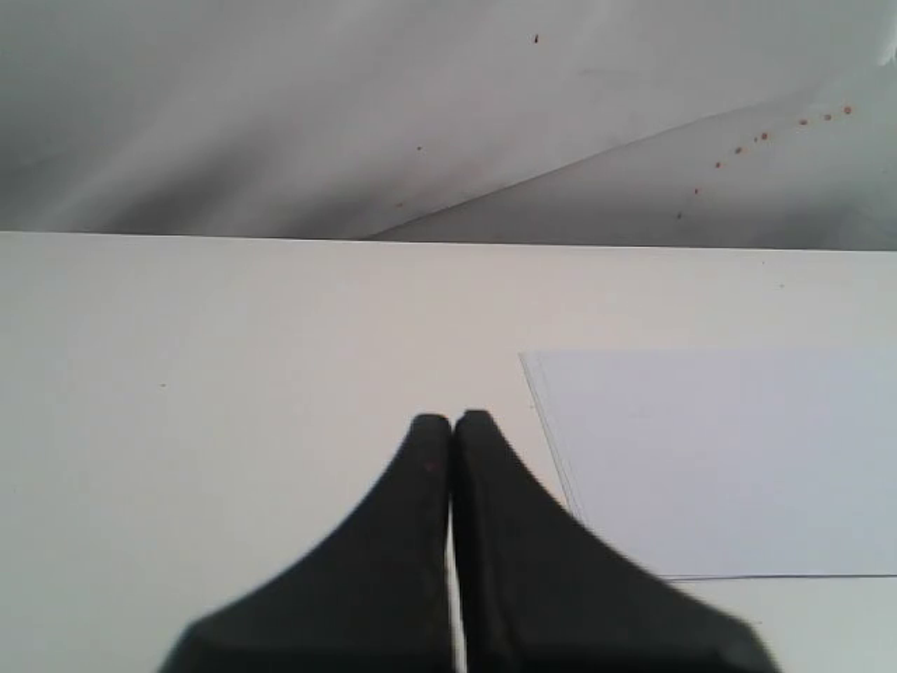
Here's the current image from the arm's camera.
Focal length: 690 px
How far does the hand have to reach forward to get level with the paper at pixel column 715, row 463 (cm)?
27.4
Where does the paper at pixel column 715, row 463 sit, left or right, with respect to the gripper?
right
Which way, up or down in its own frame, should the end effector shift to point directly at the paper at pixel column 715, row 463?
down
